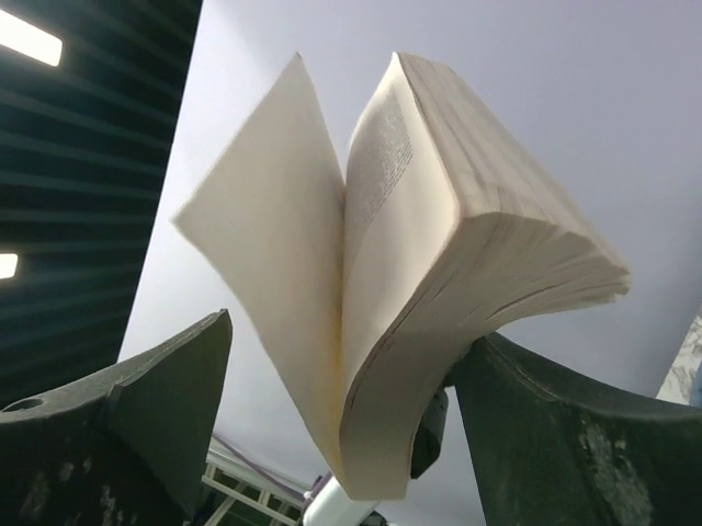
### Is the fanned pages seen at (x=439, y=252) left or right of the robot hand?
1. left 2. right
2

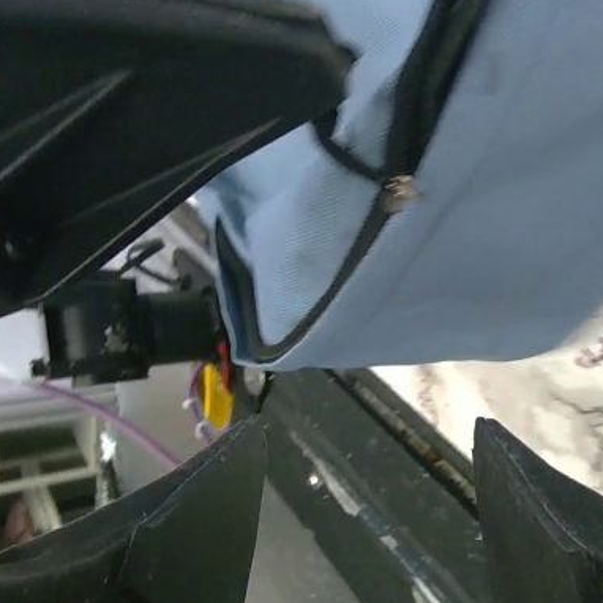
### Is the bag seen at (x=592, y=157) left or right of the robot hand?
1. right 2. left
1

